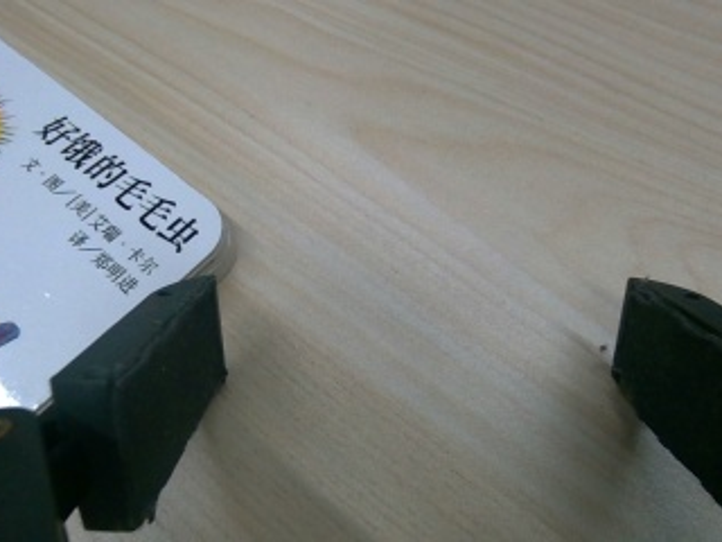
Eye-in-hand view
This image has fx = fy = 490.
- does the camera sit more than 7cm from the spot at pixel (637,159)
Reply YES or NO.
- YES
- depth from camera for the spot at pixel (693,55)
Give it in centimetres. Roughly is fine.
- 15cm
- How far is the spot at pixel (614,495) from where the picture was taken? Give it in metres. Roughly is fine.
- 0.09m
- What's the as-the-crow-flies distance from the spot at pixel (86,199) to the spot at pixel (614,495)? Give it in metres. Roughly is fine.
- 0.13m
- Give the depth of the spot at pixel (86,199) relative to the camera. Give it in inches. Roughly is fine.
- 5in
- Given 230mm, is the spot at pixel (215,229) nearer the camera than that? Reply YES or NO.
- YES
